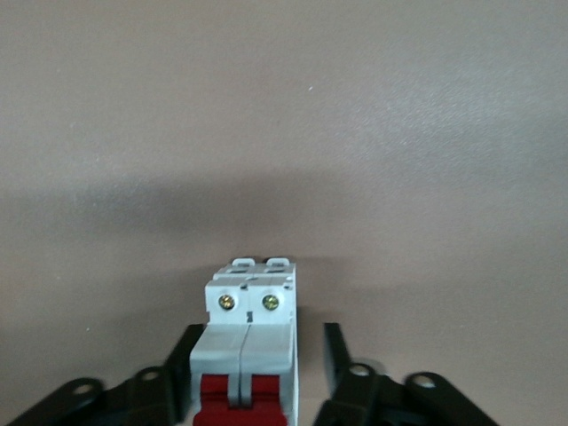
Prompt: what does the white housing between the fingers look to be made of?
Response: It looks like molded plastic.

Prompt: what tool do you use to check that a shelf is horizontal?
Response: A spirit level

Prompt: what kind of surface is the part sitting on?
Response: It's on a plain, smooth grey-beige surface with a slight sheen.

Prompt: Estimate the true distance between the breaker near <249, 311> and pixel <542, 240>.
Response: 147 mm.

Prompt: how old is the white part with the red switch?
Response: The photo doesn't show its age, so I can't tell.

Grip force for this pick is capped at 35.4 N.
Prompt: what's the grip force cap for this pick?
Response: The grip force cap is 35.4 N.

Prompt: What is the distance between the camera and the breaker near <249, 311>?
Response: 131 mm.

